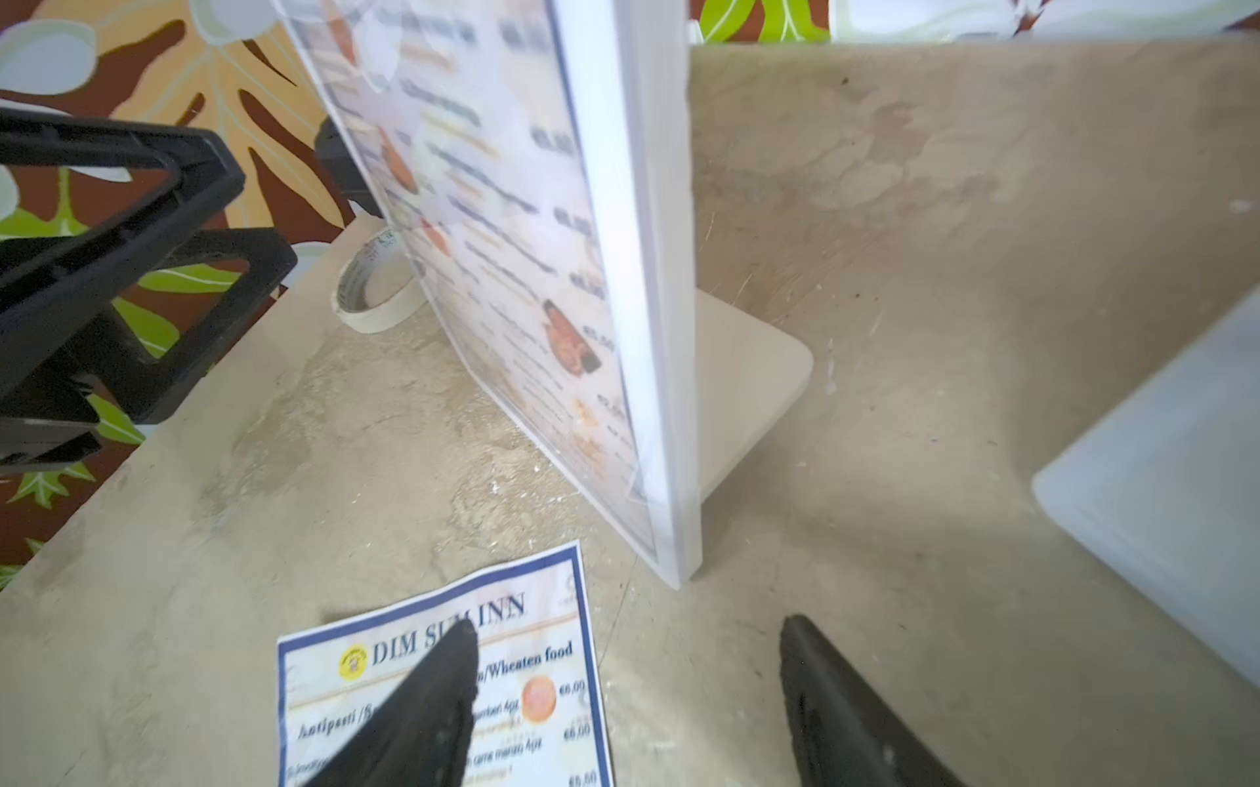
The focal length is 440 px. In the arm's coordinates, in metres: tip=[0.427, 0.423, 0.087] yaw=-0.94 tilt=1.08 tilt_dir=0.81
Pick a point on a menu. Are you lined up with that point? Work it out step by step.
Menu: at (440, 77)
Where the gripper would land if lowered vertically: (695, 669)
Gap right in the picture ~ -0.014 m
Gap up in the picture ~ 0.084 m
Picture right, in the arm's axes = (cos(yaw), sin(yaw)) = (cos(-0.94), sin(-0.94)) = (0.590, -0.808)
Picture up, in the arm's axes = (-sin(yaw), cos(yaw)) = (0.808, 0.590)
Move = gap right * picture right + gap up * picture up = -0.014 * (0.590, -0.808) + 0.084 * (0.808, 0.590) = (0.060, 0.061) m
New position = tip + move = (0.427, 0.423) + (0.060, 0.061) = (0.487, 0.484) m
Length of the move = sqrt(0.060**2 + 0.061**2) = 0.086 m
Lined up (within 0.02 m)? 0.086 >= 0.02, so no
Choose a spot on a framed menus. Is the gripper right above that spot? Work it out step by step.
Framed menus: at (509, 110)
Where the gripper would land if lowered vertically: (695, 669)
Gap right in the picture ~ 0.003 m
Gap up in the picture ~ 0.066 m
Picture right, in the arm's axes = (cos(yaw), sin(yaw)) = (cos(-0.94), sin(-0.94)) = (0.590, -0.808)
Picture up, in the arm's axes = (-sin(yaw), cos(yaw)) = (0.808, 0.590)
Move = gap right * picture right + gap up * picture up = 0.003 * (0.590, -0.808) + 0.066 * (0.808, 0.590) = (0.055, 0.037) m
New position = tip + move = (0.427, 0.423) + (0.055, 0.037) = (0.482, 0.460) m
Length of the move = sqrt(0.055**2 + 0.037**2) = 0.066 m
Lined up (within 0.02 m)? 0.066 >= 0.02, so no
